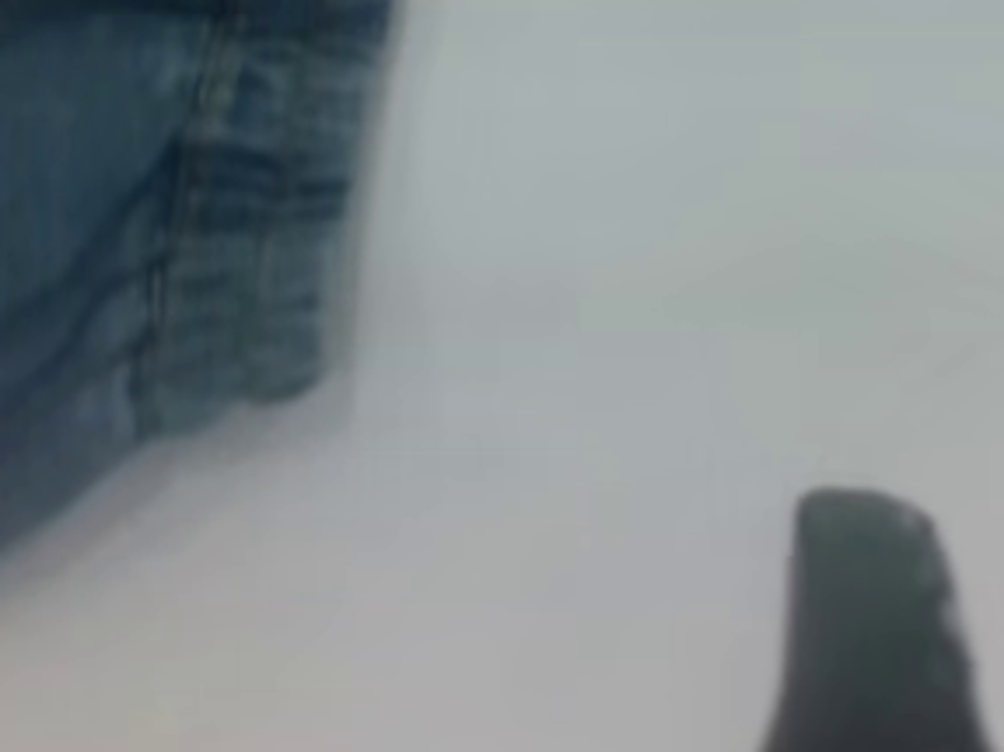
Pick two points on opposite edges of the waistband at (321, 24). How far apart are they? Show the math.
Physical span ≈ 4.2 cm
Opposite edges: (214, 5), (382, 36)
Apparent span = √((382 − 214)² + (36 − 5)²) = 171 px
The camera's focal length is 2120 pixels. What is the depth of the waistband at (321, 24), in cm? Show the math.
Distance from the camera = focal length × physical span / apparent span = 2120 × 4.2 / 171 = 52.1 cm
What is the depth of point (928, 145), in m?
0.519
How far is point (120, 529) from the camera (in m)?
0.477
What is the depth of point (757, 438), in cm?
48.5
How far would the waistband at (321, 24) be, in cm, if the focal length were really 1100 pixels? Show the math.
Distance from the camera = focal length × physical span / apparent span = 1100 × 4.2 / 171 = 27.0 cm
